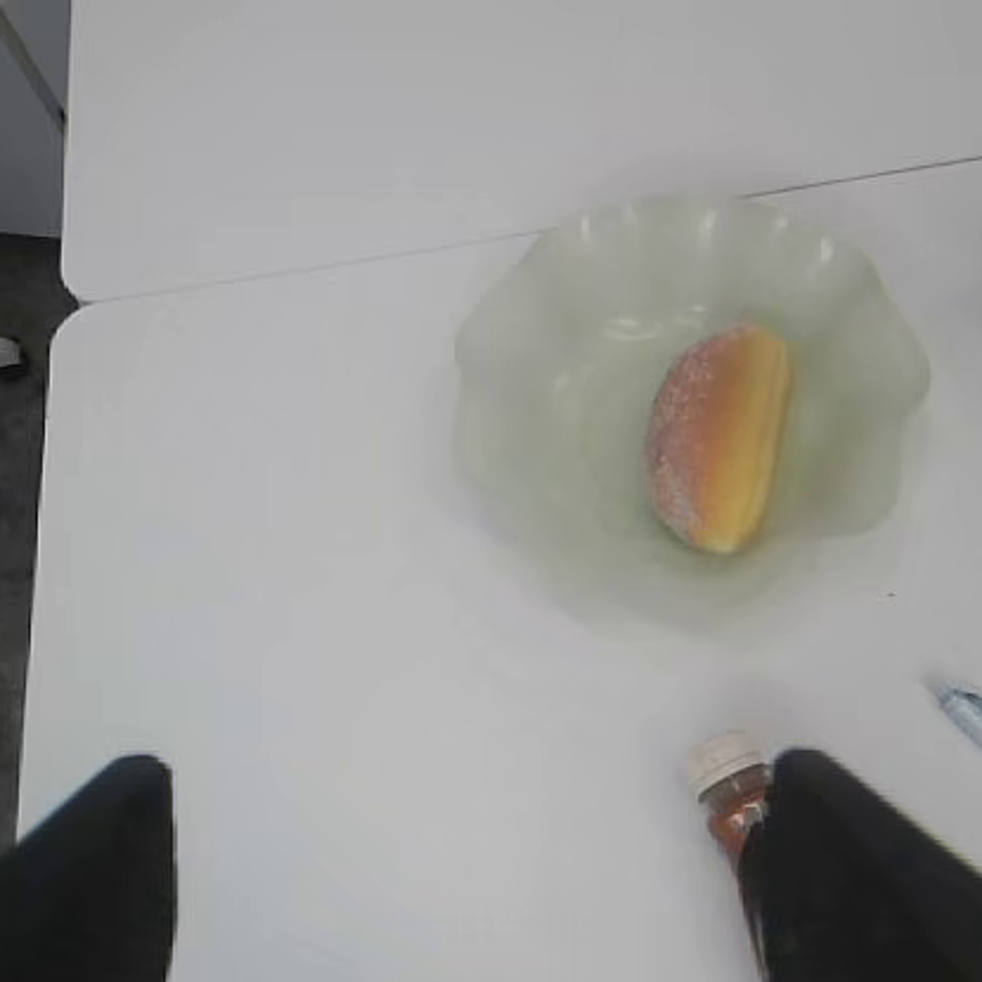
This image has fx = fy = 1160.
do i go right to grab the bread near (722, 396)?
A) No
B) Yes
B) Yes
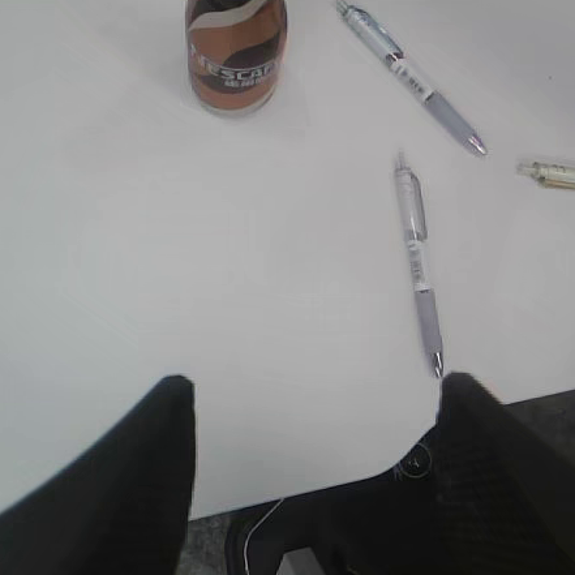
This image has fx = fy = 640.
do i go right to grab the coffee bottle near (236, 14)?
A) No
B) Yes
A) No
